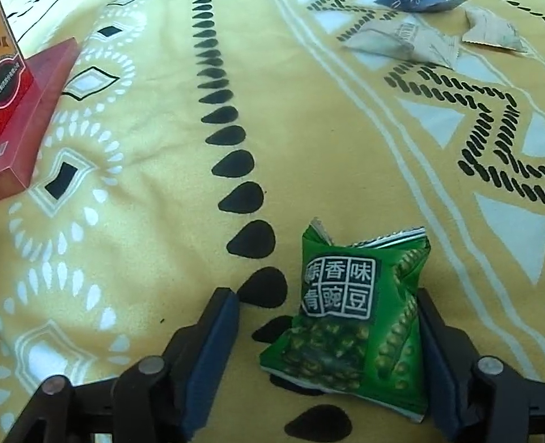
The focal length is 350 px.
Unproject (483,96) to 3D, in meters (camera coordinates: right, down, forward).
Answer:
(0.120, -0.073, 0.165)

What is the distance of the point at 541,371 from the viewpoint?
0.265 feet

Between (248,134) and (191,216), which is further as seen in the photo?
(248,134)

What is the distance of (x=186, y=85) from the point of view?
7.67 inches

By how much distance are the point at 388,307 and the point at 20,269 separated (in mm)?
154

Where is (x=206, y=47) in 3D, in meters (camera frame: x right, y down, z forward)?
(-0.051, -0.125, 0.226)

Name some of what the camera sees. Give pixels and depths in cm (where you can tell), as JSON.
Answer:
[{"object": "green pea snack bag", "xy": [355, 319], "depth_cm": 8.9}, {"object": "yellow bedspread", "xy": [151, 149], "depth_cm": 16.1}, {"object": "flat red box", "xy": [15, 132]}]

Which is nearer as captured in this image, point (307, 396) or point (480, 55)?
point (307, 396)

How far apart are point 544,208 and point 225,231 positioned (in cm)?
13.4

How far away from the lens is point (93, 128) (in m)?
0.179

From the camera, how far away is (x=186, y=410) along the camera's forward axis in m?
0.068

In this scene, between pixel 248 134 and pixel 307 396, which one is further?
pixel 248 134

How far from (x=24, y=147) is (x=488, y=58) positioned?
309 millimetres

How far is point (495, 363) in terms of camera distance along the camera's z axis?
6.7 cm

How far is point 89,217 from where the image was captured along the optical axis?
0.139 metres

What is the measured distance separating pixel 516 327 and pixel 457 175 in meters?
0.069

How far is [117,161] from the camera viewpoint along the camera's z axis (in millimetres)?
159

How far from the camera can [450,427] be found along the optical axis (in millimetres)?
61
